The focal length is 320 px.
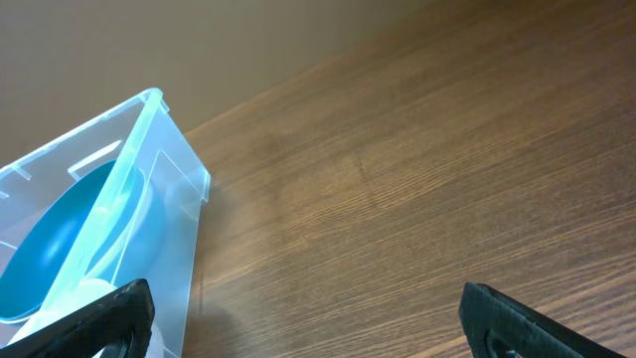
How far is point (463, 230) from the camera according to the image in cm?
25.4

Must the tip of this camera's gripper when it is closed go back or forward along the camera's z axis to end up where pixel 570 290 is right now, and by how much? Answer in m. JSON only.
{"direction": "forward", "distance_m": 0.103}

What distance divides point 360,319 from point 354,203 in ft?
0.376

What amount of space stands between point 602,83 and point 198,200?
17.70 inches

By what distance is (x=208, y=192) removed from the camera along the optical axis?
0.440 m

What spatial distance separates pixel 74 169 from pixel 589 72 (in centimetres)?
62.1

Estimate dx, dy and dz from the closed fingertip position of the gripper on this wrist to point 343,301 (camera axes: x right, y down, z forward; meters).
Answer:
(0.022, 0.063, 0.159)

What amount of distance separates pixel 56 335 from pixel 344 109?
414mm

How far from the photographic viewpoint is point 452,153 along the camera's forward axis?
1.026 feet

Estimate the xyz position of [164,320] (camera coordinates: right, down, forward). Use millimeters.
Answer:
(-128, 122, 273)

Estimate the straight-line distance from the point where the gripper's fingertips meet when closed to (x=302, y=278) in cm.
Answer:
19.6

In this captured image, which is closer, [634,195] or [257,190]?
[634,195]

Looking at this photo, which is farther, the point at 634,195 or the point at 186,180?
the point at 186,180

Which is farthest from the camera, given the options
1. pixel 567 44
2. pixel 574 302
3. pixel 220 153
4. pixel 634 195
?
pixel 220 153

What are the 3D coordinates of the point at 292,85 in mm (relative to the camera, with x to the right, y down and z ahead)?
(-40, -164, 572)

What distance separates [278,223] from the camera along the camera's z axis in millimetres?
344

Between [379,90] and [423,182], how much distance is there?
0.189m

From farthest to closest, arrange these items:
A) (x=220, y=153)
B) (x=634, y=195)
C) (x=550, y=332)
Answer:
(x=220, y=153) > (x=634, y=195) > (x=550, y=332)

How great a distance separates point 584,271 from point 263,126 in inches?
16.56

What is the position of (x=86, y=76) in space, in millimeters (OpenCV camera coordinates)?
(-394, -175, 551)

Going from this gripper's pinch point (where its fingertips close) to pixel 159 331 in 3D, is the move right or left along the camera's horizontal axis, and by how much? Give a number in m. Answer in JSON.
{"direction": "left", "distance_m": 0.127}

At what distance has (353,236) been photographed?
293 mm

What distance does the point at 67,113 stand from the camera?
0.584 m

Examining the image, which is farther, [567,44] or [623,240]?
[567,44]

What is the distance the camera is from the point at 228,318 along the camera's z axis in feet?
0.935

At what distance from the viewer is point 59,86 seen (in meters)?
0.552

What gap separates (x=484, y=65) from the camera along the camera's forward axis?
0.390 metres
